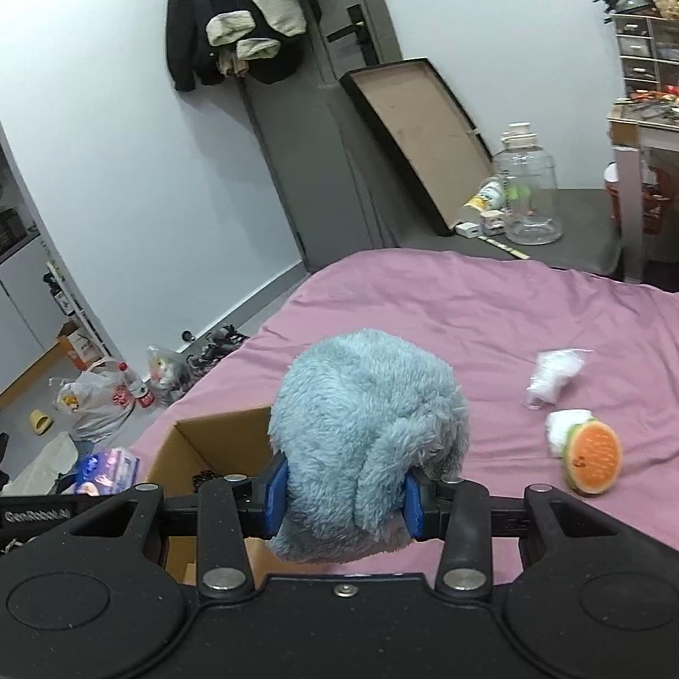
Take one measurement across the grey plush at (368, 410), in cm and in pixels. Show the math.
True size ~ 7.3 cm
Opposite edges: (368, 329), (368, 555)
Apparent size = 555 - 329 = 226 px
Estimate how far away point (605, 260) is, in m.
0.58
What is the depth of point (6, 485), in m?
1.27
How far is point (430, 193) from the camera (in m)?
0.80
